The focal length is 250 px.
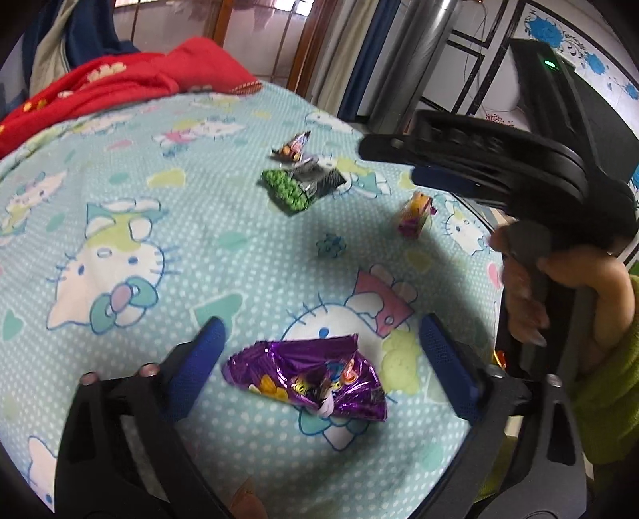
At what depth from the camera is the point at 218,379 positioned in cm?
9.8

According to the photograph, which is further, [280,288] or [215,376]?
[280,288]

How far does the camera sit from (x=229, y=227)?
0.17m

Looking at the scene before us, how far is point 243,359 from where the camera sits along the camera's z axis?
98 millimetres

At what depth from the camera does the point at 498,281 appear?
0.735 feet

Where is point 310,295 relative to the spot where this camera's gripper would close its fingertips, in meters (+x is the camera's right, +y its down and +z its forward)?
(-0.005, -0.010, 0.016)

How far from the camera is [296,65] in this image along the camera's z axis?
1619mm

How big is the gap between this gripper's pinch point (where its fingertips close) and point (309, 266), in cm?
4.2

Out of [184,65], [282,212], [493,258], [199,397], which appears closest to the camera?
[199,397]

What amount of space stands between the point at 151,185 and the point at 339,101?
2071 mm

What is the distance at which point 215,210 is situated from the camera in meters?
0.17

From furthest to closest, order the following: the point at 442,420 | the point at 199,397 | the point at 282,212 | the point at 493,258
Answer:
the point at 493,258 > the point at 282,212 > the point at 442,420 > the point at 199,397

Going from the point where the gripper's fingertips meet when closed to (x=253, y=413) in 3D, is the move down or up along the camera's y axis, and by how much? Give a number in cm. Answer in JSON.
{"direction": "down", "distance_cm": 3.8}

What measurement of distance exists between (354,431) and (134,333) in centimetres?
12.3

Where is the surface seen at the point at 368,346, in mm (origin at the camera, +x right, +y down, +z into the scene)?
(28, 53, 133)

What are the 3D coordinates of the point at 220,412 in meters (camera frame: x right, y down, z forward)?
(-0.045, 0.072, 0.088)

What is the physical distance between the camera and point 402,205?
0.26m

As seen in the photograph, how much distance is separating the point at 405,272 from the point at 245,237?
12.3 centimetres

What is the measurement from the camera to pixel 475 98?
1.60 metres

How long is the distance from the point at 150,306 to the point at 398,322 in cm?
15.0

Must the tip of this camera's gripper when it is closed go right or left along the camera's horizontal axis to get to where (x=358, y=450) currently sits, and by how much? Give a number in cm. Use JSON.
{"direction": "right", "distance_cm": 1.9}

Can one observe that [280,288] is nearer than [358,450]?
No

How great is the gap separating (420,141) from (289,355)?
10.6cm

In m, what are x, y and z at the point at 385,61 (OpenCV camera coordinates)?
(0.634, -1.860, 1.767)

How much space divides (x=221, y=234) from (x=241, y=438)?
4.95 inches

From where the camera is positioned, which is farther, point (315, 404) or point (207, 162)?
point (207, 162)

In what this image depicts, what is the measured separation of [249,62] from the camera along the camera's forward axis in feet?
4.56
